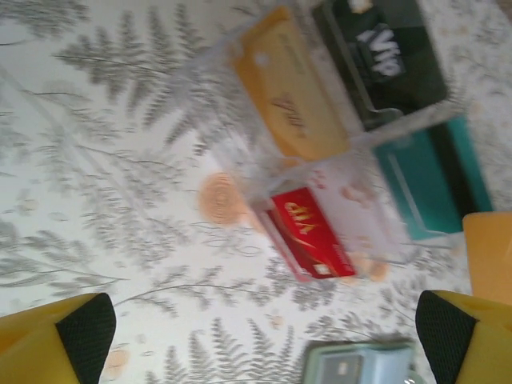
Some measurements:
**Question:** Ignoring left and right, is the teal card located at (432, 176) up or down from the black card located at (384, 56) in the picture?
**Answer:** Down.

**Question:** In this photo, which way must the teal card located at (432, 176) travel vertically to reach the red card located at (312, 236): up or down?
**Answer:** Down.

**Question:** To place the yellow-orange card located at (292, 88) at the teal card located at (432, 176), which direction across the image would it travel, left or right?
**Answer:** Right.

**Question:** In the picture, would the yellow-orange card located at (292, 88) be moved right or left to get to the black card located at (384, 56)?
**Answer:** Right.

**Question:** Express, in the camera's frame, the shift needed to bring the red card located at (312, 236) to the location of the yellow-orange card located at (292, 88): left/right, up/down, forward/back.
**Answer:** Left by 20 mm, up by 98 mm and back by 45 mm.

